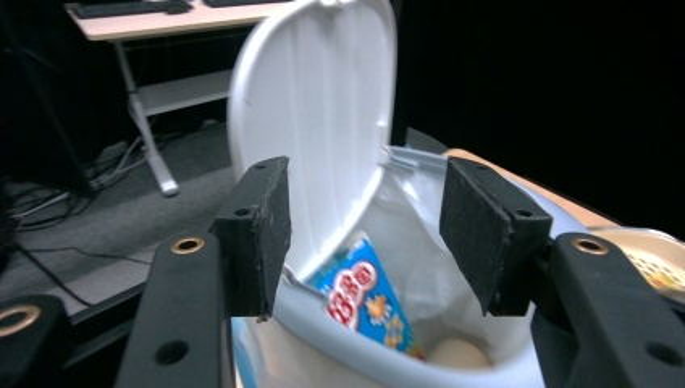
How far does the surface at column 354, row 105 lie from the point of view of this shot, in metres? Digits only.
0.228
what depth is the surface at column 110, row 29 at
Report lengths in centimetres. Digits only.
116.6
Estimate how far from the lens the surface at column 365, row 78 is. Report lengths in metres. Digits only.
0.230
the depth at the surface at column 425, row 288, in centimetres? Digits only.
33.4
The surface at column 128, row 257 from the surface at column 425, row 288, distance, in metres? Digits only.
1.312
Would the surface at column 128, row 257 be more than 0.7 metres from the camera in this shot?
yes
